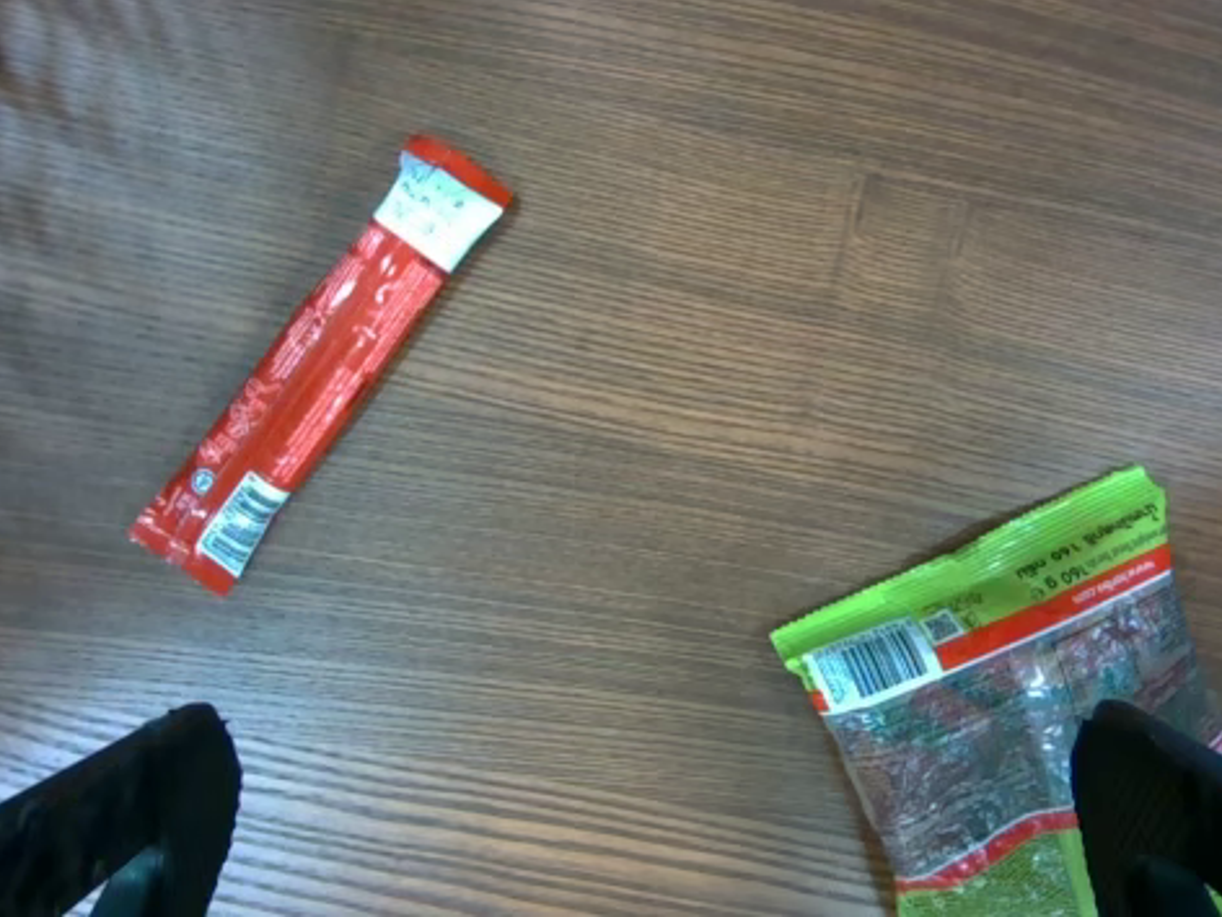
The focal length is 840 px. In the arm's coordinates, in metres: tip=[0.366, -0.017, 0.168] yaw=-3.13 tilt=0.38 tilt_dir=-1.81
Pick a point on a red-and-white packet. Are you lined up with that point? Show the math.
Red-and-white packet: pixel (200, 527)
Spot straight below the gripper: (602, 508)
Gap right in the picture ≈ -0.122 m
Gap up in the picture ≈ -0.004 m
Picture right, in the arm's axes = (cos(yaw), sin(yaw)) = (cos(-3.13), sin(-3.13)) = (-1.000, -0.012)
Picture up, in the arm's axes = (-sin(yaw), cos(yaw)) = (0.012, -1.000)
Move = gap right × picture right + gap up × picture up = -0.122 × (-1.000, -0.012) + (-0.004) × (0.012, -1.000) = (0.122, 0.005) m
Goal = tip + move = (0.366, -0.017) + (0.122, 0.005) = (0.488, -0.012) m
Distance to move = √(0.122² + 0.005²) = 0.122 m
Lined up (within 0.02 m)? 0.122 ≥ 0.02, so no
